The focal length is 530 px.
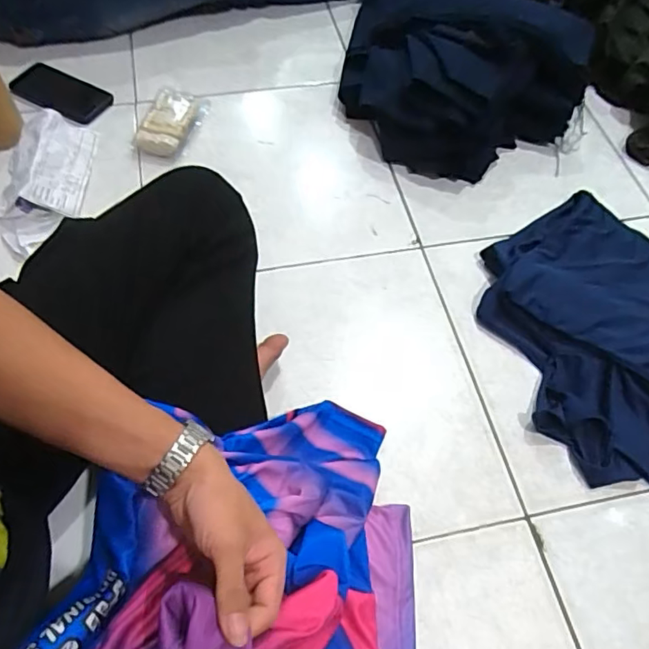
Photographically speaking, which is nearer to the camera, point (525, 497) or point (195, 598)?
point (195, 598)

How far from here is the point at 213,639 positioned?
13.82 inches

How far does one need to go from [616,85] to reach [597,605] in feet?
2.782

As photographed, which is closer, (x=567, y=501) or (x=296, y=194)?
(x=567, y=501)

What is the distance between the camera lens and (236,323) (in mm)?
553

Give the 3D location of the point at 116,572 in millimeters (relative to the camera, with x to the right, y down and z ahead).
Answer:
(-177, 211, 436)

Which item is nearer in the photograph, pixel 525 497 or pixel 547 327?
pixel 525 497

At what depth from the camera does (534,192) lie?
863 mm

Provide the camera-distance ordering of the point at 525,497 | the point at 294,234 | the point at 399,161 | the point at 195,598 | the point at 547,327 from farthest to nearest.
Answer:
1. the point at 399,161
2. the point at 294,234
3. the point at 547,327
4. the point at 525,497
5. the point at 195,598

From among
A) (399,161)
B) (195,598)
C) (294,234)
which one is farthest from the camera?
(399,161)

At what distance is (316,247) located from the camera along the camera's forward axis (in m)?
0.801

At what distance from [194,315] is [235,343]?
0.051 metres

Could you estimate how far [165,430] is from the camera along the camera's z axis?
40.7 cm

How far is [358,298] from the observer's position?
74.4cm

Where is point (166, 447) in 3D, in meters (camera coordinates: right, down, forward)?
(-0.123, 0.096, 0.407)

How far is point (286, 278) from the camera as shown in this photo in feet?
2.500

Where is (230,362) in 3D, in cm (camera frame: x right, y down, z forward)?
(-9.9, 4.0, 55.2)

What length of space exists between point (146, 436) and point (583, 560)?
486mm

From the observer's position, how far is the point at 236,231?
55.8 centimetres

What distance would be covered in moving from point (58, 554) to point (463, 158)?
2.595ft

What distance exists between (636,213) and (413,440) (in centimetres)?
55.5

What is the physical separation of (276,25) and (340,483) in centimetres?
88.9

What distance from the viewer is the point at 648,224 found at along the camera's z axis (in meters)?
0.856
